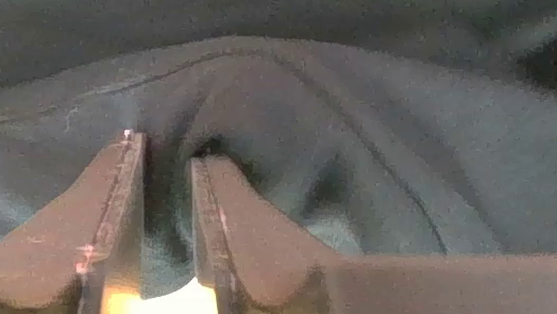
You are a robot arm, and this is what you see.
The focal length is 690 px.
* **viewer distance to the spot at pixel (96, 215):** 10 cm
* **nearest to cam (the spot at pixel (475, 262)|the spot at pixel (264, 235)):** the spot at pixel (475, 262)
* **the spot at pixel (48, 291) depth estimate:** 7 cm
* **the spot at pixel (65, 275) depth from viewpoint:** 7 cm
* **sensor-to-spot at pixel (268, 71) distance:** 15 cm
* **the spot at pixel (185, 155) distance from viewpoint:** 14 cm
